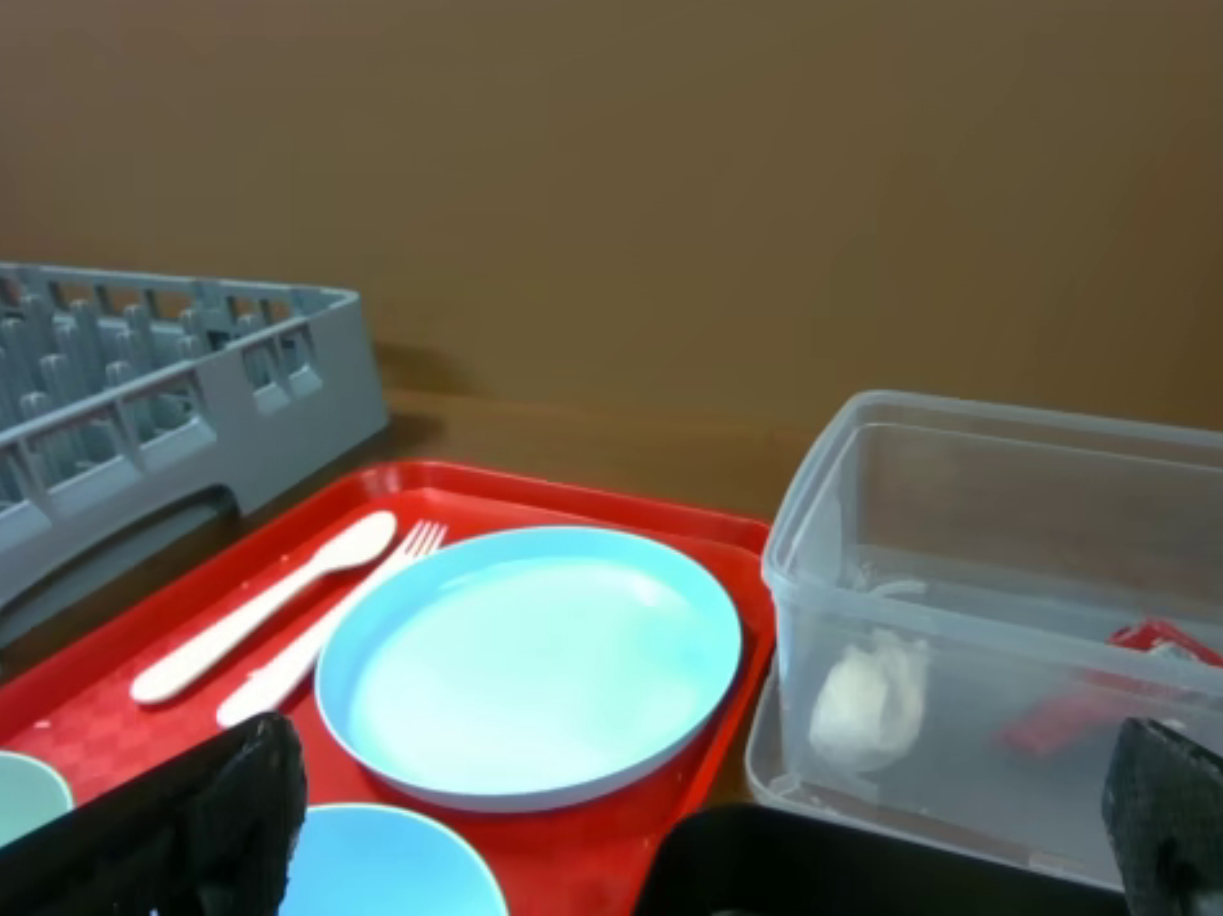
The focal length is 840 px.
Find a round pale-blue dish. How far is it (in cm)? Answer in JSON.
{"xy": [525, 672], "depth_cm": 37.8}
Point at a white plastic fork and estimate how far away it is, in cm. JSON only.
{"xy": [274, 682], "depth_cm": 36.7}
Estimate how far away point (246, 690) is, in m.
0.363
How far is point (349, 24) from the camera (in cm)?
60.2
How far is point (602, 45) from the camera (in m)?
0.558
